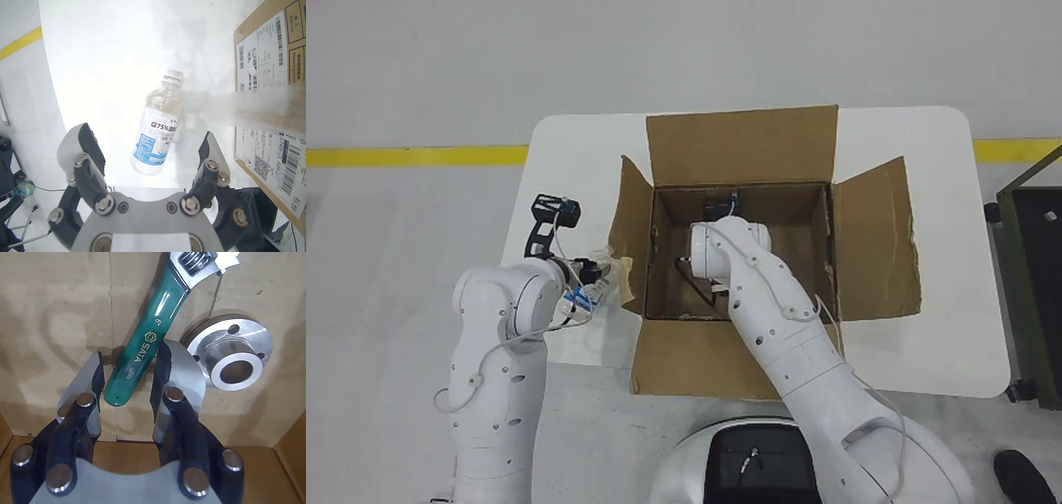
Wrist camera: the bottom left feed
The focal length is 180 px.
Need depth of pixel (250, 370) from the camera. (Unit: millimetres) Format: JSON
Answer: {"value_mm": 118}
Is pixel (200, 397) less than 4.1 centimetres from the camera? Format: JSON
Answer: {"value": false}
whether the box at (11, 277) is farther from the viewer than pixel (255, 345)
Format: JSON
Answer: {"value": false}
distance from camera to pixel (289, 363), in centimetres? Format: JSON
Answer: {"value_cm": 14.2}
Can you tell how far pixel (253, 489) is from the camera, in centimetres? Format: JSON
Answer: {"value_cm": 18.5}
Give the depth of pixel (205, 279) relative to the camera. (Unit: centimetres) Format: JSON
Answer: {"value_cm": 9.9}
